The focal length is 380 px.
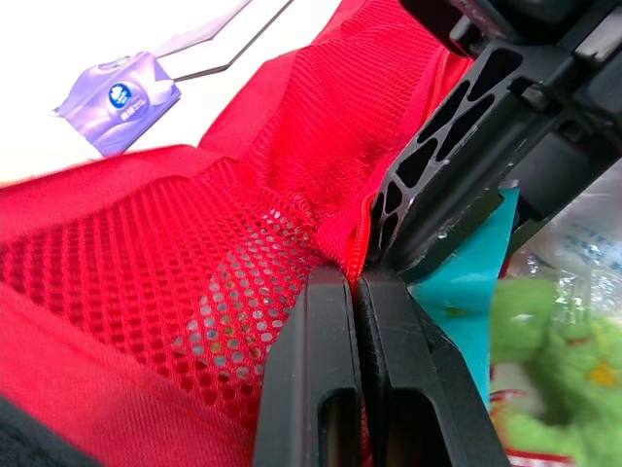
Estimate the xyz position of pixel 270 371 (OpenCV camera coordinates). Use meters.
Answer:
(-0.007, 0.022, 0.061)

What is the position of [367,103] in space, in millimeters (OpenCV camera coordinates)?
(23, -56, 160)

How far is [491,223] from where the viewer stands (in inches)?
3.95

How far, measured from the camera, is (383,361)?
0.061m

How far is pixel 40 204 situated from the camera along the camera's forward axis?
119mm

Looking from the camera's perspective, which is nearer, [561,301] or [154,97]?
[561,301]

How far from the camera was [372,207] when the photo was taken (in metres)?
0.108

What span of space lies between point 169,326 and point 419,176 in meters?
0.076

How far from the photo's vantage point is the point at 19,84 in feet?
1.763

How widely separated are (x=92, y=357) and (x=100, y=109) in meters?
0.358

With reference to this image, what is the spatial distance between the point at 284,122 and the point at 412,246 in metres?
0.097

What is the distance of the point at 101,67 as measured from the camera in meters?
0.379

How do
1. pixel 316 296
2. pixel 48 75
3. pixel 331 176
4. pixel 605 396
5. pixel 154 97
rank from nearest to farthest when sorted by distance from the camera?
pixel 316 296, pixel 605 396, pixel 331 176, pixel 154 97, pixel 48 75

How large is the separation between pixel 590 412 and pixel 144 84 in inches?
17.26

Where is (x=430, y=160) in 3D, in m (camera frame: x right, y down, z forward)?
(0.031, -0.020, 0.101)

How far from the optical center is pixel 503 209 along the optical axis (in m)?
0.101

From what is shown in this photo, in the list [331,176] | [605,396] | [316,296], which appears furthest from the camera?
[331,176]

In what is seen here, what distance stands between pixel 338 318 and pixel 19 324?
75 millimetres

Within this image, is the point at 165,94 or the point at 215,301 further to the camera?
the point at 165,94

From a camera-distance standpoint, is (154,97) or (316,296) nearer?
(316,296)

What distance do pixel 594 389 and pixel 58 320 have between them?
137 millimetres

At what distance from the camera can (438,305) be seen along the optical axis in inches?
4.02

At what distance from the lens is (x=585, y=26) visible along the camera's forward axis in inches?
2.92
